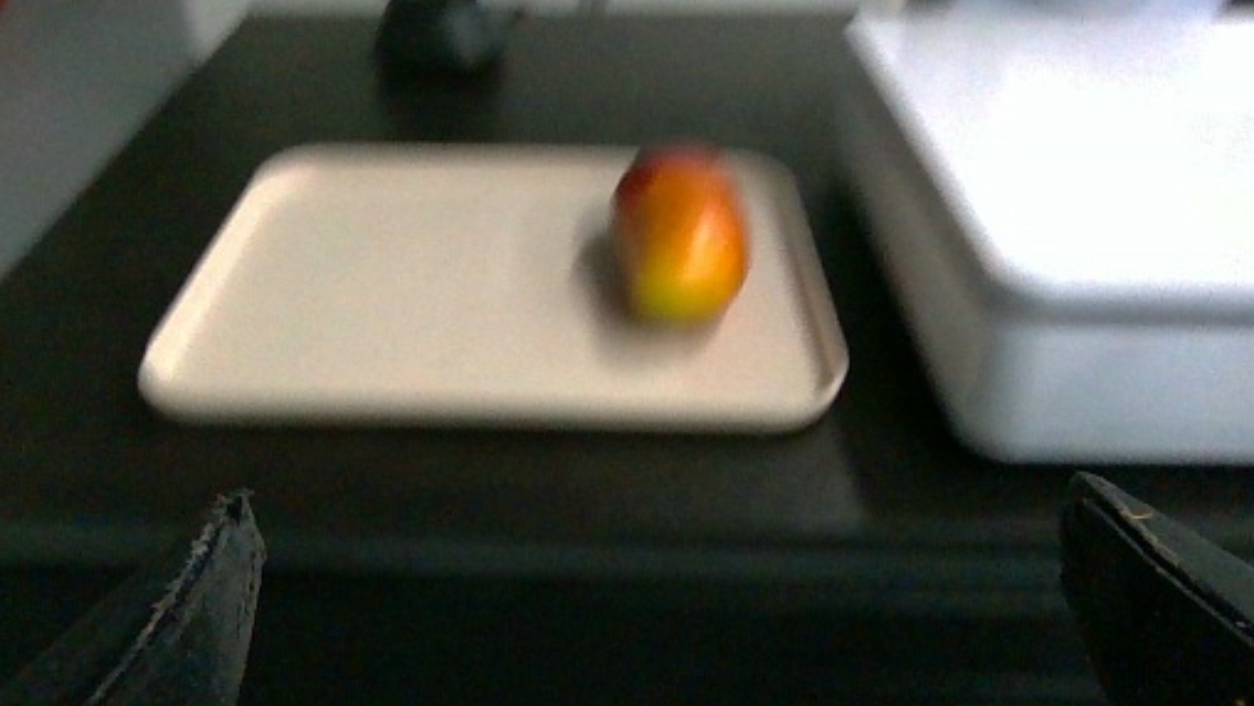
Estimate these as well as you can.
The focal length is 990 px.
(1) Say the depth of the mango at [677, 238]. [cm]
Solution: Approx. 43.8 cm
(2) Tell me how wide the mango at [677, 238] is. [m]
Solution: Approx. 0.062 m
